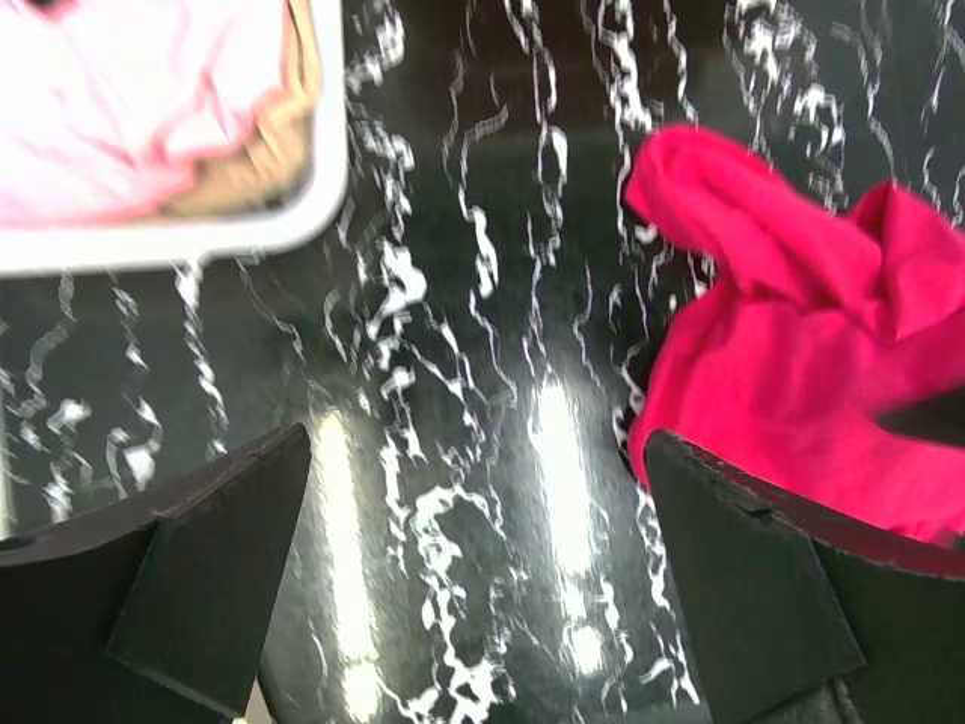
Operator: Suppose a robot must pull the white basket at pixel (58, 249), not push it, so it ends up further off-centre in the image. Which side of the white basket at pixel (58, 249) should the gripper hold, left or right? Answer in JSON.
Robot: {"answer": "left"}
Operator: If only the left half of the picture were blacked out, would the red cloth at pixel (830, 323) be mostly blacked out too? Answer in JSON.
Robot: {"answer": "no"}
